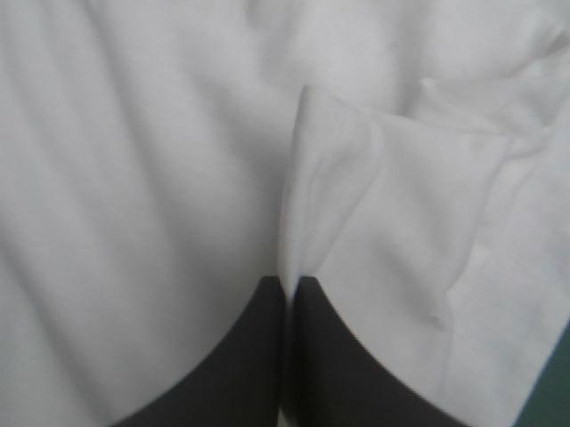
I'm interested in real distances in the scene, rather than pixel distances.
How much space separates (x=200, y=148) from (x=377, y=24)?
0.08m

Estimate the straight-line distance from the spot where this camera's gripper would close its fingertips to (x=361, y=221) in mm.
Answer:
50

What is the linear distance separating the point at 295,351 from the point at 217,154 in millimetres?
85

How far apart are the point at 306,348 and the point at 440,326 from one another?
0.09 meters

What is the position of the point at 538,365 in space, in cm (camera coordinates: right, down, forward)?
(8.8, 6.0, 15.4)

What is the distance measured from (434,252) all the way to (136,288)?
4.27 inches

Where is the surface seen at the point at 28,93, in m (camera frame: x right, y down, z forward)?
(-0.097, -0.038, 0.169)

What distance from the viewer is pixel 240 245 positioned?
16.2 cm

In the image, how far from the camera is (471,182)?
0.508ft

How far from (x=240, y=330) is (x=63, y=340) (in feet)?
0.35

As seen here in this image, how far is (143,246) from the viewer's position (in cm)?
16.4

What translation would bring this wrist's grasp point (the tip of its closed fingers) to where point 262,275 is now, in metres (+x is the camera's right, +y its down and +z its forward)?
(-0.009, -0.002, 0.039)

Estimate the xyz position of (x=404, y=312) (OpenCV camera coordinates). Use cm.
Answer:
(4.2, 4.2, 15.5)

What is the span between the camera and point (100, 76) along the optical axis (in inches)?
6.63

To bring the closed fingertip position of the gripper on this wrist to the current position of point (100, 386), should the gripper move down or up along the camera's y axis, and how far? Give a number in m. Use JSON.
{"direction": "down", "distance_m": 0.039}

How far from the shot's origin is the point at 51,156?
16.7 cm

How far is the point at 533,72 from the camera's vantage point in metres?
0.15

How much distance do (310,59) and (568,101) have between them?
9.2 centimetres

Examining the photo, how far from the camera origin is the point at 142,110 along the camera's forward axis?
166 millimetres

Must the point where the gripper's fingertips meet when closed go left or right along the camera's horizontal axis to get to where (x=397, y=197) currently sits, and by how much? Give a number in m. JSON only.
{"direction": "right", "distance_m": 0.040}

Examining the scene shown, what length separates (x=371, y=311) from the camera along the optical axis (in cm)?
15.5

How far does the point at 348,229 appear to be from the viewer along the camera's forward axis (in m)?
0.16
